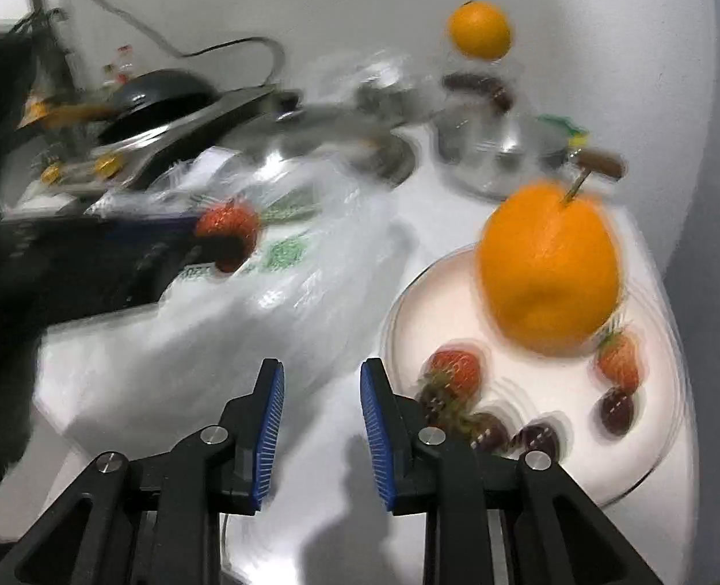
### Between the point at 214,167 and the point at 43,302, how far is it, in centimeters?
29.5 centimeters

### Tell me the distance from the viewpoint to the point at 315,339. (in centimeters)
23.5 centimeters

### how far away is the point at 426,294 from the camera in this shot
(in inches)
8.7 inches

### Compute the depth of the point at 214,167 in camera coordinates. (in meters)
0.326 meters

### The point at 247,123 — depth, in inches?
17.1 inches

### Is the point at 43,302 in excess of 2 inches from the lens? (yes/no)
yes

